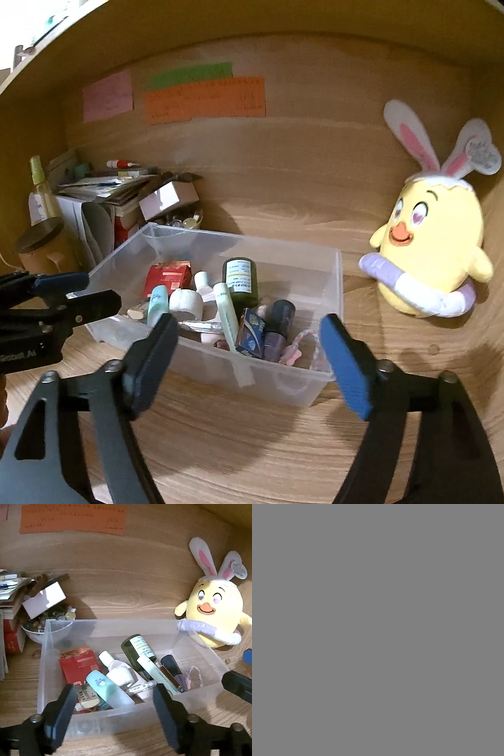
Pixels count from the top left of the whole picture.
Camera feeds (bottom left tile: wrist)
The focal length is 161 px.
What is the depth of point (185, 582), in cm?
38.3
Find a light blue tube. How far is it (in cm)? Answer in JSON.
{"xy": [105, 686], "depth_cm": 19.6}
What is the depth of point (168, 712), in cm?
8.0
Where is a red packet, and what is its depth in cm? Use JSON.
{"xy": [78, 664], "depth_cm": 23.5}
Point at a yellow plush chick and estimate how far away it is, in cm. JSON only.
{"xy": [215, 607], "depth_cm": 30.2}
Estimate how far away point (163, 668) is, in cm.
23.8
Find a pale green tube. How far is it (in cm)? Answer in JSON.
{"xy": [151, 670], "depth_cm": 22.6}
